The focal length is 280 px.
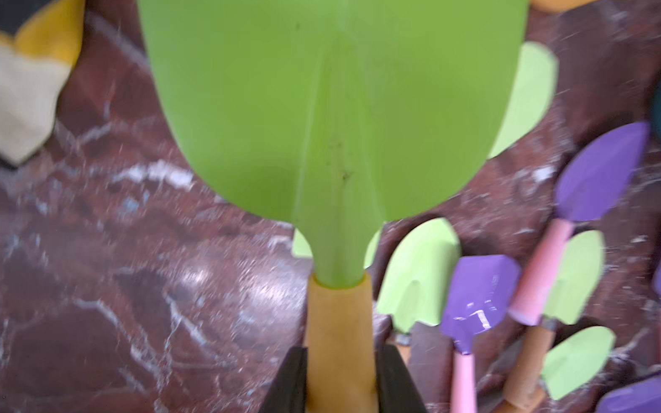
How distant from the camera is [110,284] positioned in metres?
0.23

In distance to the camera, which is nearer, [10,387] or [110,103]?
[110,103]

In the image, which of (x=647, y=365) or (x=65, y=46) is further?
(x=647, y=365)

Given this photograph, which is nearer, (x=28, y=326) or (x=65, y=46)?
(x=65, y=46)

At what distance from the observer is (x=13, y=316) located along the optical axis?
0.23m

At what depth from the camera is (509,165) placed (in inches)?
10.37

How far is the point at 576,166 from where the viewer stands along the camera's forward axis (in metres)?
0.26

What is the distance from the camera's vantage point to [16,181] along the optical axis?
20.8 centimetres

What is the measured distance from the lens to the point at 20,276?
22.0cm

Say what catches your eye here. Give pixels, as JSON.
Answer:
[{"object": "green shovel", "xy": [329, 81]}]

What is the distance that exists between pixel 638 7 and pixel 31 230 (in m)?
0.55

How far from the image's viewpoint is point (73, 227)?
0.22 m

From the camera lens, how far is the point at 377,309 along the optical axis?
0.862ft

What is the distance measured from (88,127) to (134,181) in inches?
1.75

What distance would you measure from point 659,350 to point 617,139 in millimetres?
293

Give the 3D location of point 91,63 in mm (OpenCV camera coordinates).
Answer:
(-164, -93, 200)

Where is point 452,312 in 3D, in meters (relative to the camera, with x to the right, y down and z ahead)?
(0.119, 0.096, 0.270)

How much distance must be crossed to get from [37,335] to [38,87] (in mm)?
175
